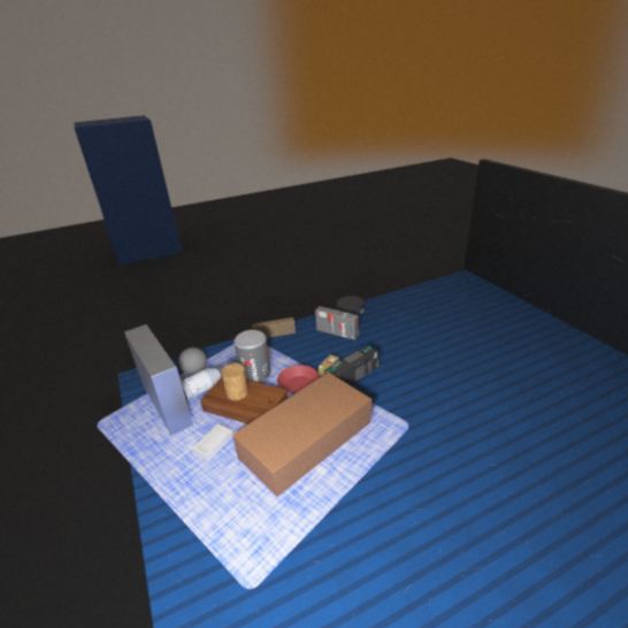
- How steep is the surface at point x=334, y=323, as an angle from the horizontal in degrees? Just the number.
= 90
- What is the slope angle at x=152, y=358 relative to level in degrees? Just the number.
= 0
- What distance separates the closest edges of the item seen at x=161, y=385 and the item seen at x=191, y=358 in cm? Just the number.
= 4.0
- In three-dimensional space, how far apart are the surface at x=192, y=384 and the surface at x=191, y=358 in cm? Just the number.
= 8.2
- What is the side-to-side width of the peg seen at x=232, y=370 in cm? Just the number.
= 4.7
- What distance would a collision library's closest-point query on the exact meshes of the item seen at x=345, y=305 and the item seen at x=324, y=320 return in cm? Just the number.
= 6.1
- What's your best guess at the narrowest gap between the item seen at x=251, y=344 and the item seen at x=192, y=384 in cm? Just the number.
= 3.3
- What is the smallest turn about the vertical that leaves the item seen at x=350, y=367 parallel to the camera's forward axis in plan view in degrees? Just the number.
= 53
